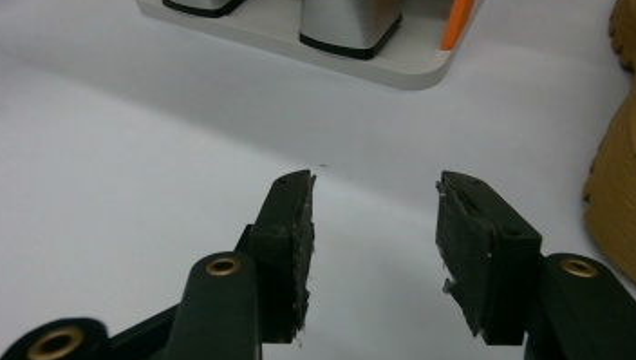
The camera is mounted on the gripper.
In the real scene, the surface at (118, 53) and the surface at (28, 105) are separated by 6.2 centimeters, point to point.
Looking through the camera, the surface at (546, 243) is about 16.1 centimeters away.
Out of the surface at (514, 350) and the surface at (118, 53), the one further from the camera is the surface at (118, 53).
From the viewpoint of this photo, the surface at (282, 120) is 21.9 centimeters away.
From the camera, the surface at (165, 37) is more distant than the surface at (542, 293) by 21.2 centimeters.
